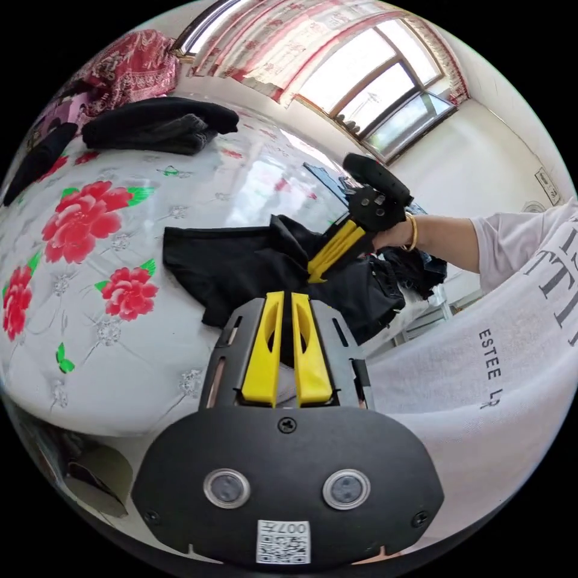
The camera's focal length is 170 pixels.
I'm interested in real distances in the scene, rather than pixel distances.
direct distance pixel (203, 333)–pixel (345, 183) - 58.3 inches
Euclidean pixel (324, 294)–pixel (289, 225) - 7.4 inches
line length pixel (320, 143) to pixel (339, 147) - 12.3 inches
viewer distance to pixel (345, 183) - 46.6 inches
